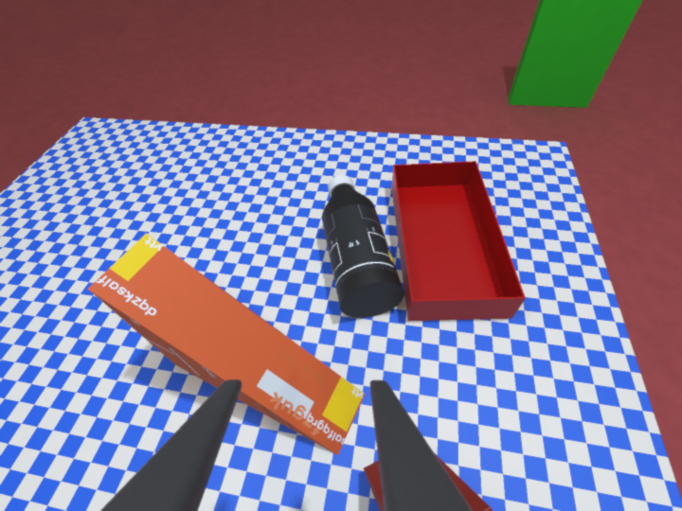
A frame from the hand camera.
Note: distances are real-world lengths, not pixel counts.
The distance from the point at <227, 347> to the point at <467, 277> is 236 mm.
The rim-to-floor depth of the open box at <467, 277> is 35 mm.
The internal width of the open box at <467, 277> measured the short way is 92 mm.
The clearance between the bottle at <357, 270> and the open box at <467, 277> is 5 mm.
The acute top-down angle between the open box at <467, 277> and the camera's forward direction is 5°.
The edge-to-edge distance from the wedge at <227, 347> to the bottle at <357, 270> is 50 mm.
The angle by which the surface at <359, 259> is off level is 10°.
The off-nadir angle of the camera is 38°.
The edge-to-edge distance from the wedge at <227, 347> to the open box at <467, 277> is 78 mm.
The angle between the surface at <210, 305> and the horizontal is 38°.
